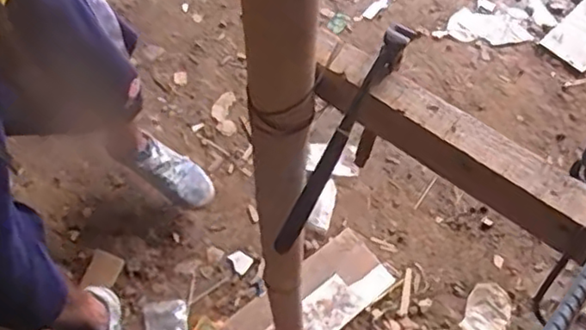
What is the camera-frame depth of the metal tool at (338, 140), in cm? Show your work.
Edges: (406, 27), (274, 248)
Real span across the line of sight: about 22.5 cm
Apparent span = sqrt((406 - 274)^2 + (248 - 27)^2) = 257 px
Focal length: about 630 px
Depth = focal length * real span / apparent span = 630 * 22.5 / 257 = 55.2 cm
